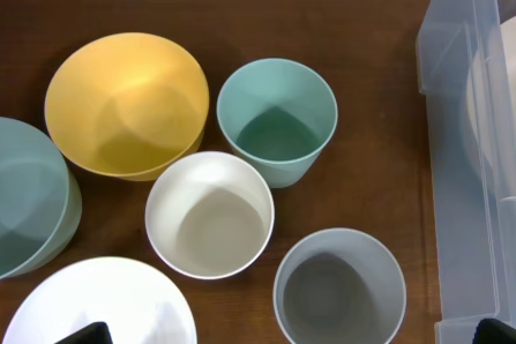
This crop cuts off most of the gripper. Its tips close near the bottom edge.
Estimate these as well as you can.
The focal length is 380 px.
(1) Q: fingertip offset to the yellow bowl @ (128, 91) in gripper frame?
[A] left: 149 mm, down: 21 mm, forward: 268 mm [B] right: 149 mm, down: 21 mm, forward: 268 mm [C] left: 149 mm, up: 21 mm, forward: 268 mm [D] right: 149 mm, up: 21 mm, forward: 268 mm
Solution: C
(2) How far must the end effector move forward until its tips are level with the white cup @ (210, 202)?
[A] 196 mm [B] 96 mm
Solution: A
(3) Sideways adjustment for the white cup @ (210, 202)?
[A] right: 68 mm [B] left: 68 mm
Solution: B
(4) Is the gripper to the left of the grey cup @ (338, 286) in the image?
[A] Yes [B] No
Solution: A
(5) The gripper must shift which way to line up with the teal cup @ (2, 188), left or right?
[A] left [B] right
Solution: A
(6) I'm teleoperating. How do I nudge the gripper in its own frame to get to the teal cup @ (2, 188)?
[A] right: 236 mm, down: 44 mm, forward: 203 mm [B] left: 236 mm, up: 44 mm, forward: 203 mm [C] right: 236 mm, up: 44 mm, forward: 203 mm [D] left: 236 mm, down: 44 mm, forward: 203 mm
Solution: D
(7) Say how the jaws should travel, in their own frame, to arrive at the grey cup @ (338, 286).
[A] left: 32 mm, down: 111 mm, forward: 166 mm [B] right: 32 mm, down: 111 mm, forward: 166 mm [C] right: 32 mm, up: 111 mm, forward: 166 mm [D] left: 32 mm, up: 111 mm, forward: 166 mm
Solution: B
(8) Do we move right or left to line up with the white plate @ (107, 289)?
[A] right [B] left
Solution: B
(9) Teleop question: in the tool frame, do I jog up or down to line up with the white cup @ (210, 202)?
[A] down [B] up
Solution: A
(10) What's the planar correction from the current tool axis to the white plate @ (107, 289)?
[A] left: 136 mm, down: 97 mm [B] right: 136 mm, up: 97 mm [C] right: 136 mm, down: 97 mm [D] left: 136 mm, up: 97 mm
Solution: A
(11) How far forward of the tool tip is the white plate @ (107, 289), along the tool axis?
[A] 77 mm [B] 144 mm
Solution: B
